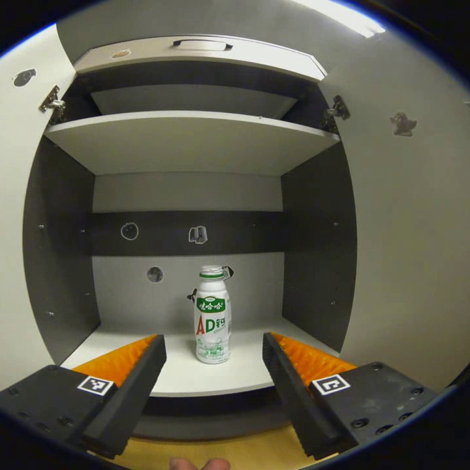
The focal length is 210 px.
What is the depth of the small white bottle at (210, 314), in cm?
34.3
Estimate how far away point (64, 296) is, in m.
0.312
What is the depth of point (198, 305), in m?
0.330
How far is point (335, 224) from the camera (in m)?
0.338
